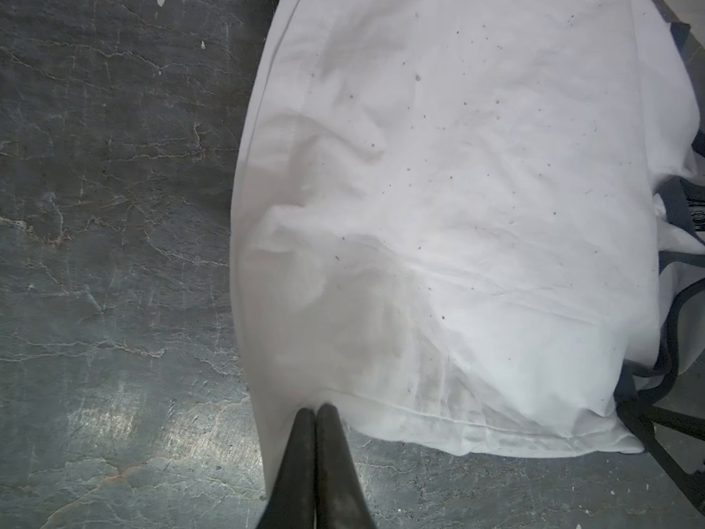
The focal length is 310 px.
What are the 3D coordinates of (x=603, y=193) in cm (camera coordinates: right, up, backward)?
(20.9, 5.6, -28.7)

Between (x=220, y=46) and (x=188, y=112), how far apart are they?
4.7 centimetres

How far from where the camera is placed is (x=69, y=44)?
153 millimetres

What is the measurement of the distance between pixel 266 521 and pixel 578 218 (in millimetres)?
305

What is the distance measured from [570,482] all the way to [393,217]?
0.305 metres

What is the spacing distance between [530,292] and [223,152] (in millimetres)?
249

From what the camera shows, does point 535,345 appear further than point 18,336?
Yes

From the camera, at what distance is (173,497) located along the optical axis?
17.9 cm

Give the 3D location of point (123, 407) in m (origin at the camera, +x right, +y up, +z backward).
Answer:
(-0.132, -0.077, -0.167)

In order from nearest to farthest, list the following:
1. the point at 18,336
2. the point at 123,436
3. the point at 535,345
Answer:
the point at 18,336
the point at 123,436
the point at 535,345

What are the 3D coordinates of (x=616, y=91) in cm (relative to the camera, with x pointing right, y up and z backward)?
(22.6, 14.1, -29.4)

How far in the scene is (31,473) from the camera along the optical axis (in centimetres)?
15.0

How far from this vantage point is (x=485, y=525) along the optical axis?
0.283 m

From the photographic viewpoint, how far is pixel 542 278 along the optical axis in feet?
0.873

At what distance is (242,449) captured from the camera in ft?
0.645

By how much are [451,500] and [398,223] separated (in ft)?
0.708

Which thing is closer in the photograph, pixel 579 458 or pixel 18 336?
pixel 18 336

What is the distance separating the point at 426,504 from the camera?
0.844ft

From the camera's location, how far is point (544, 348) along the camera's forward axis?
0.927 ft

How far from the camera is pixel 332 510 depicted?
63mm

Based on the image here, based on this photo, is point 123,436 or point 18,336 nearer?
point 18,336

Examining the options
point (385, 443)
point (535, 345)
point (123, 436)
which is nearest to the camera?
point (123, 436)

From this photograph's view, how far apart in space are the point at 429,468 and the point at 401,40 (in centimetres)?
29.4
